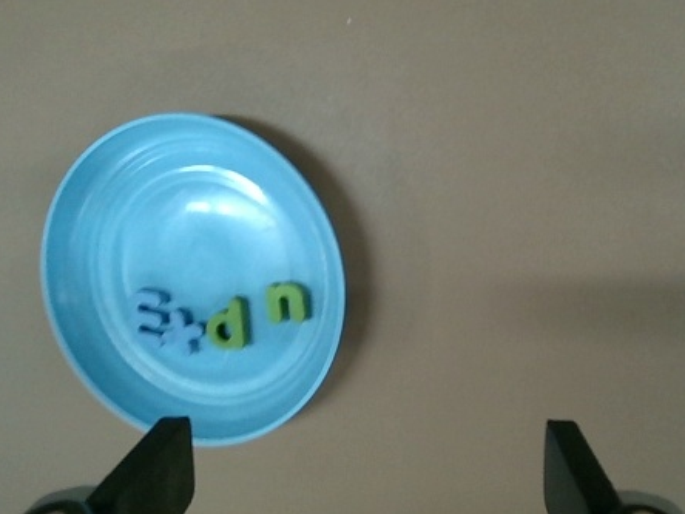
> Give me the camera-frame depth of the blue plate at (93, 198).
It's about 38.7cm away.
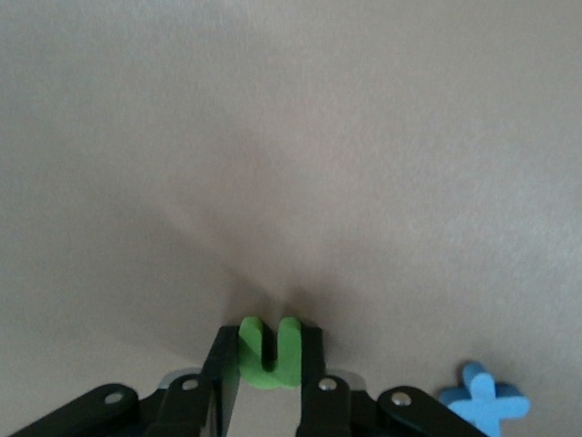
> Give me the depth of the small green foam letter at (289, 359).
It's about 14.7cm away.
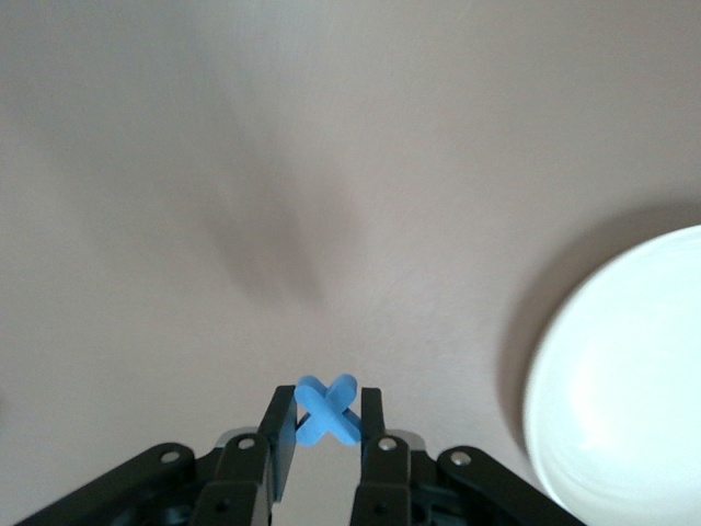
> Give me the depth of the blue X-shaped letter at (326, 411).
It's about 14.7cm away.
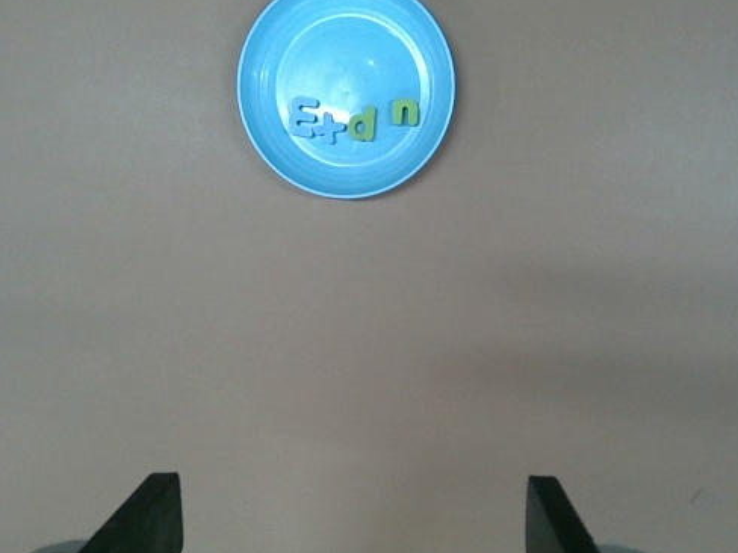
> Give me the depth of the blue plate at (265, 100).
It's about 55.7cm away.
